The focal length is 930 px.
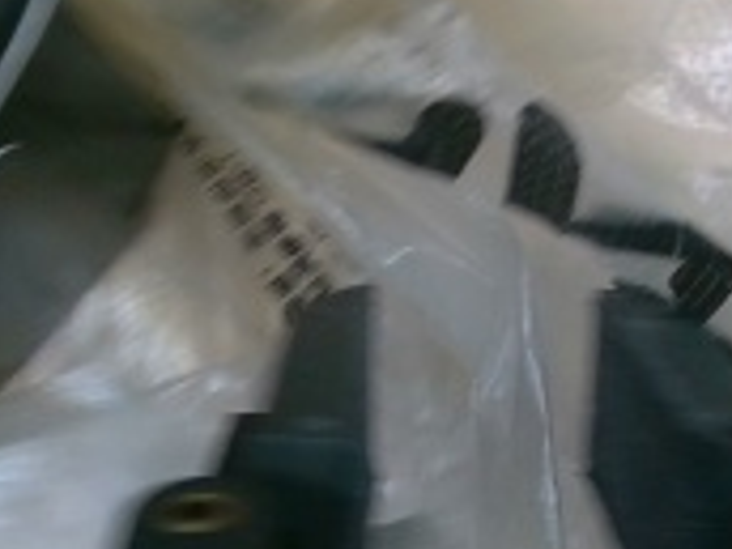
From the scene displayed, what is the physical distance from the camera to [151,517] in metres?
0.07

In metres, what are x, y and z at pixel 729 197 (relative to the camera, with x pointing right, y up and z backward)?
(0.047, 0.010, -0.117)

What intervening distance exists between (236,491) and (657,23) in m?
0.08

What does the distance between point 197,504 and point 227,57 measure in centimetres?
6.5

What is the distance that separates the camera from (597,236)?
0.383 ft

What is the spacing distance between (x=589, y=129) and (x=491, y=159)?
0.01 m

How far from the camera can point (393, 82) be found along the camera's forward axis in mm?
119

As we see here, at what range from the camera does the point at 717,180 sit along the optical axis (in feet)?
0.38

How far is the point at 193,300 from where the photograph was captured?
11.8 centimetres

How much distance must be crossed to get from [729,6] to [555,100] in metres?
0.03

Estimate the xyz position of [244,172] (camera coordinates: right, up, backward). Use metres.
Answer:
(-0.015, 0.013, -0.117)

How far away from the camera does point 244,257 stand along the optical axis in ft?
0.39

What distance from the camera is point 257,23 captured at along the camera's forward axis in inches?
4.70

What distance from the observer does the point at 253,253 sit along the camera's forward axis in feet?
0.39

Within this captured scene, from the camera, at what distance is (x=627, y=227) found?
117 mm

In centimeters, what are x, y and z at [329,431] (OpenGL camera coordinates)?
(-0.3, -1.3, -7.6)
